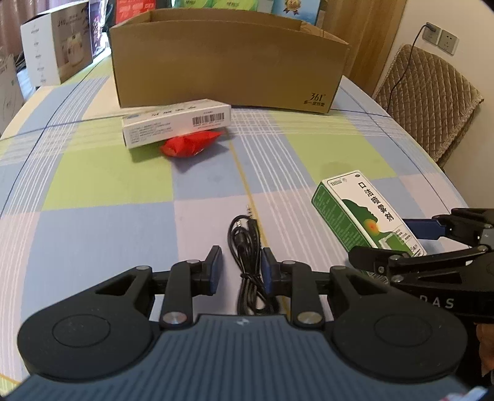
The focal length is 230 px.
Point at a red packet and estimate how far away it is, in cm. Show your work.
Location: (191, 143)
Opposite edges: (161, 151), (216, 139)
Span in pixels = √((216 - 161)² + (151 - 139)²) = 56 px
True span ≈ 5.8 cm
Distance from the camera = focal length · true span / span in pixels = 230 · 5.8 / 56 = 23.8 cm
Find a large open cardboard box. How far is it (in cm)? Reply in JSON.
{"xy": [228, 61], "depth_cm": 26.7}
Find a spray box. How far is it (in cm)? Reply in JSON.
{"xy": [358, 210], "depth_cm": 17.8}
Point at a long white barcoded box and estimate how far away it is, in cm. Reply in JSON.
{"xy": [176, 121], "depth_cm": 22.4}
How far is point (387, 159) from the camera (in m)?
0.30
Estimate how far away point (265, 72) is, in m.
0.28
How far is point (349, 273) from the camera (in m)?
0.09
